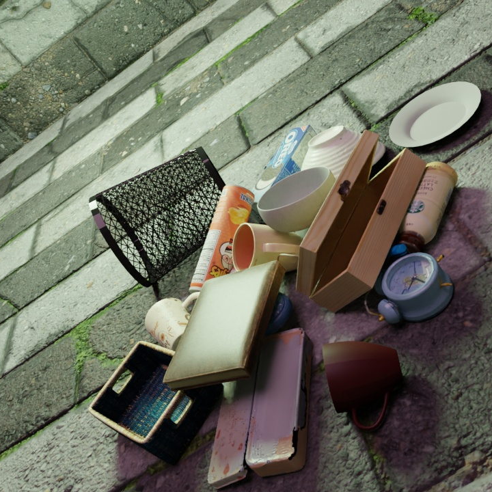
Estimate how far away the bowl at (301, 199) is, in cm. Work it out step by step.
Endpoints: (264, 223), (334, 176)
Real size ≈ 13.6 cm
Size in pixels = √((334 - 264)² + (223 - 176)²) = 84 px
Focal length ≈ 630 px
Distance = focal length · real size / size in pixels = 630 · 13.6 / 84 = 102.0 cm
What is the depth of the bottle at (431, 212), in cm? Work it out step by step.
Endpoints: (446, 163), (409, 251)
Real size ≈ 14.4 cm
Size in pixels = √((446 - 409)² + (251 - 163)²) = 95 px
Distance = focal length · real size / size in pixels = 630 · 14.4 / 95 = 95.5 cm
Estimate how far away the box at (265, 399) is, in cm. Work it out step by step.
Endpoints: (276, 334), (262, 477)
Real size ≈ 20.2 cm
Size in pixels = √((276 - 262)² + (477 - 334)²) = 144 px
Distance = focal length · real size / size in pixels = 630 · 20.2 / 144 = 88.4 cm
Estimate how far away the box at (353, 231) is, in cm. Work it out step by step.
Endpoints: (408, 149), (327, 310)
Real size ≈ 27.3 cm
Size in pixels = √((408 - 327)² + (310 - 149)²) = 180 px
Distance = focal length · real size / size in pixels = 630 · 27.3 / 180 = 95.5 cm
